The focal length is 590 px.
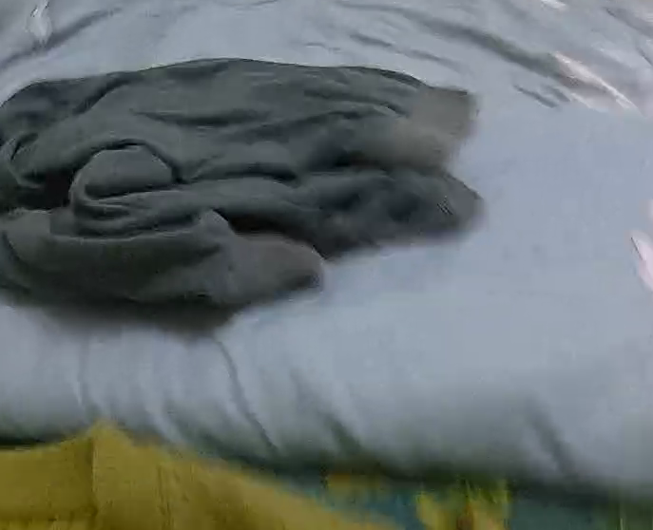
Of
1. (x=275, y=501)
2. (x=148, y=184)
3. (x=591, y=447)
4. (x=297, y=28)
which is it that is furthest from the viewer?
(x=297, y=28)

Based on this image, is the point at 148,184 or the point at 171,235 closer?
the point at 171,235

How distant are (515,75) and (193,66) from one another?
323 millimetres

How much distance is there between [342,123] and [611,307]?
17.7 centimetres

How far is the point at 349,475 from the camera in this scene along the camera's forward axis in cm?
25.2

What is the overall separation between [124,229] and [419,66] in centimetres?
42.2

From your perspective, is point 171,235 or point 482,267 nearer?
point 171,235

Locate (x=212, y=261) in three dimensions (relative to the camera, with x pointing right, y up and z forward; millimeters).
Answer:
(-49, 2, 250)

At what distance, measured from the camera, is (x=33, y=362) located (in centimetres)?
25.4

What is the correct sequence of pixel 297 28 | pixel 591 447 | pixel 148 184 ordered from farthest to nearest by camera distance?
pixel 297 28 > pixel 148 184 > pixel 591 447

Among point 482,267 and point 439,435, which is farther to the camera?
point 482,267

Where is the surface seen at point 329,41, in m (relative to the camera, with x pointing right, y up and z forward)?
(0.006, 0.258, 0.631)

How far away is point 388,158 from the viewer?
31.8 cm

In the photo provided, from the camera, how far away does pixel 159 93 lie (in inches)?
15.99

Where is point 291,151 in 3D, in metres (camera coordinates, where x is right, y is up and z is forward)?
(-0.019, 0.065, 0.325)

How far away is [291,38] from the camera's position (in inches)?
24.68

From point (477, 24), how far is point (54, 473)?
68.6 centimetres

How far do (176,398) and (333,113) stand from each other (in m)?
0.19

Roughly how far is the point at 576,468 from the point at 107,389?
0.705 ft

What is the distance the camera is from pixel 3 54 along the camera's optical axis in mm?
655

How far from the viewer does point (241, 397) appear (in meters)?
0.24

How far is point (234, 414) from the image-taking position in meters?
0.24

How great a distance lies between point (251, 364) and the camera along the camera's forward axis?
248 mm
